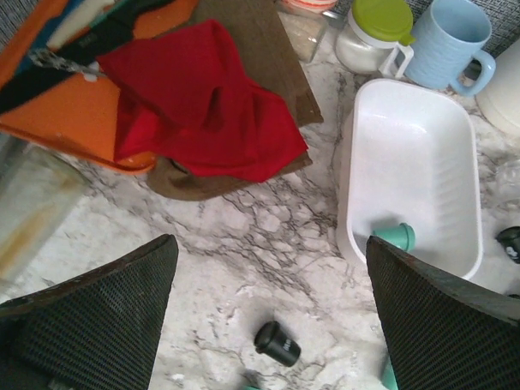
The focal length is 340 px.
1. Pick the one farther from the gripper's fingertips: the red cloth at (206, 101) or the blue mug at (445, 42)?
the blue mug
2. In the photo, is the black capsule at (276, 343) further right or further left than the green-lidded jar at (377, 30)?
left
3. If the red cloth at (206, 101) were pushed to the green-lidded jar at (377, 30), would it move closer to the viewer or farther from the viewer?
farther
4. With the red cloth at (206, 101) as the fixed target, is the green-lidded jar at (377, 30) moved down or up in the image?
down
5. The red cloth at (206, 101) doesn't move. Which direction in the frame, up or down, does the black capsule at (276, 343) have to travel to reach it?
up
